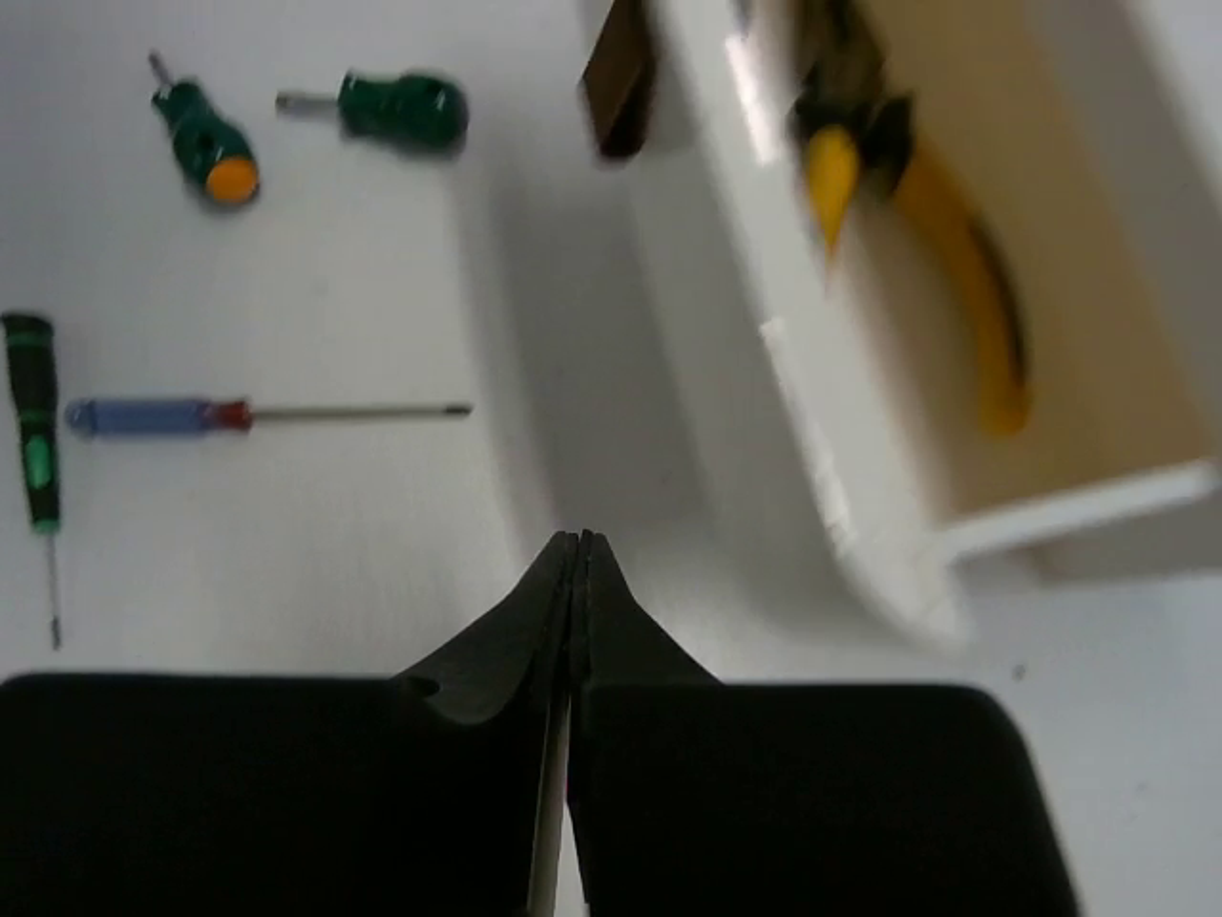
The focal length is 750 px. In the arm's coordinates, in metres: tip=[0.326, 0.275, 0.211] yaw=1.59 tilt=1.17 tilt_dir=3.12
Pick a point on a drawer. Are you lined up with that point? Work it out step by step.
Drawer: at (802, 402)
Going straight down, the gripper lands at: (550, 626)
Offset right in the image ≈ 0.033 m
Offset up in the image ≈ 0.018 m
Image right, in the arm's axes = (cos(yaw), sin(yaw)) = (cos(1.59), sin(1.59)) = (-0.019, 1.000)
Image up, in the arm's axes = (-sin(yaw), cos(yaw)) = (-1.000, -0.019)
Move = offset right × image right + offset up × image up = 0.033 × (-0.019, 1.000) + 0.018 × (-1.000, -0.019) = (-0.019, 0.033) m
New position = tip + move = (0.326, 0.275) + (-0.019, 0.033) = (0.307, 0.308) m
Distance to move = √((-0.019)² + 0.033²) = 0.038 m
Lined up (within 0.02 m)? 0.038 ≥ 0.02, so no
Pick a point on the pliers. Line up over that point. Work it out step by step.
Pliers: at (959, 287)
Going straight down, the gripper lands at: (550, 626)
Offset right in the image ≈ 0.099 m
Offset up in the image ≈ 0.075 m
Image right, in the arm's axes = (cos(yaw), sin(yaw)) = (cos(1.59), sin(1.59)) = (-0.019, 1.000)
Image up, in the arm's axes = (-sin(yaw), cos(yaw)) = (-1.000, -0.019)
Move = offset right × image right + offset up × image up = 0.099 × (-0.019, 1.000) + 0.075 × (-1.000, -0.019) = (-0.077, 0.098) m
New position = tip + move = (0.326, 0.275) + (-0.077, 0.098) = (0.249, 0.373) m
Distance to move = √((-0.077)² + 0.098²) = 0.125 m
Lined up before moving (within 0.02 m)? 0.125 ≥ 0.02, so no
